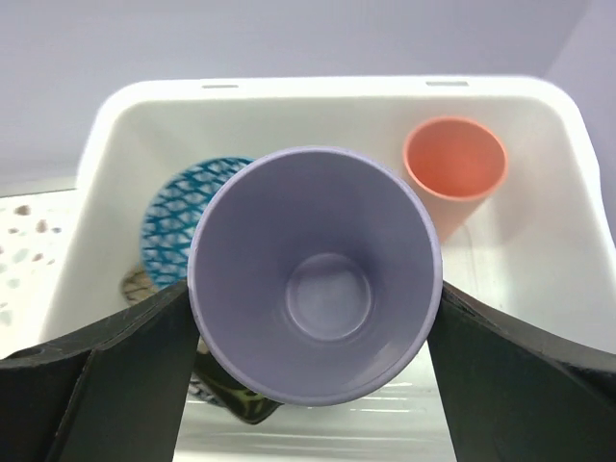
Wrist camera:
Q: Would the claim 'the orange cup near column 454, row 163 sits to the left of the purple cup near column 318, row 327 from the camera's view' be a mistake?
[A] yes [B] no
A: [A] yes
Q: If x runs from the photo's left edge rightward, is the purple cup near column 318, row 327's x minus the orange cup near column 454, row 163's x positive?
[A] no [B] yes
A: [A] no
